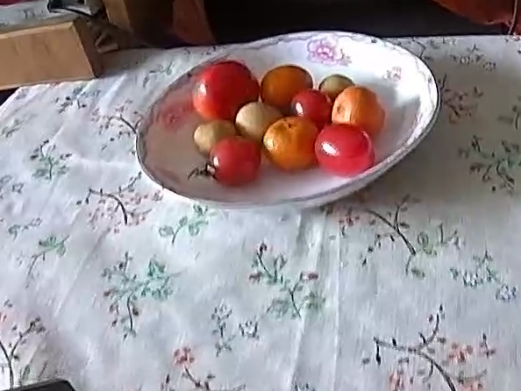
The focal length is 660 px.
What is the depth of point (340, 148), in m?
0.351
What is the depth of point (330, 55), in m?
0.435
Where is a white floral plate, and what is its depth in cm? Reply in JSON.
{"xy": [407, 89], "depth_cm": 39.5}
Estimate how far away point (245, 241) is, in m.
0.357
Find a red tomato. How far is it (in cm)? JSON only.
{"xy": [344, 149], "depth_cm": 34.9}
